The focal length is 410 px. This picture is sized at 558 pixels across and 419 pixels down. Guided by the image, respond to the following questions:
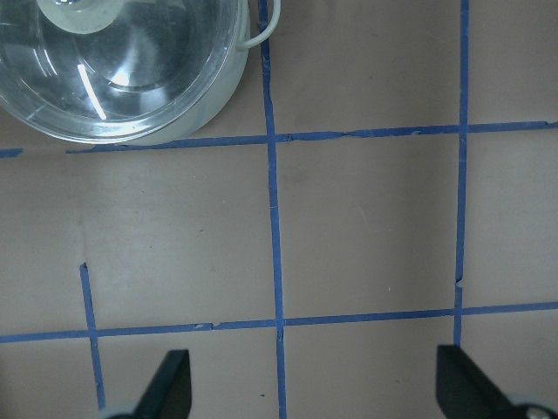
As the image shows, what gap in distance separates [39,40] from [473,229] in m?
0.531

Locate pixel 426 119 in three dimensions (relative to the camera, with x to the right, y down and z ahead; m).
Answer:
(0.177, -0.110, 0.493)

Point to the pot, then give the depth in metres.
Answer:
(209, 100), 0.393 metres

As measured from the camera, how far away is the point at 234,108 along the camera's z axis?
48.7 cm

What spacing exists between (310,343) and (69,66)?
42.9 cm

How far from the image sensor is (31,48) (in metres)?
0.384

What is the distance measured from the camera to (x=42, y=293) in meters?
0.520

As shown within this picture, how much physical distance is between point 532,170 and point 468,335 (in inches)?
9.02

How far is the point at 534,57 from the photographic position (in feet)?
1.584

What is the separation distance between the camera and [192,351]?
0.537 metres

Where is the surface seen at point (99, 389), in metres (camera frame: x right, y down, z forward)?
(-0.243, 0.242, 0.543)

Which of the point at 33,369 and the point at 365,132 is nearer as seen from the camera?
the point at 365,132

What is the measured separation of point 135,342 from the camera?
534 millimetres

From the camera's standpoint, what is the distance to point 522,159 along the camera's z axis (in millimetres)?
503

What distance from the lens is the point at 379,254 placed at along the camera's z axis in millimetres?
520

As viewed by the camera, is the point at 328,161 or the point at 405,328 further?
the point at 405,328

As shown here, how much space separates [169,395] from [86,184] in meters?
0.439
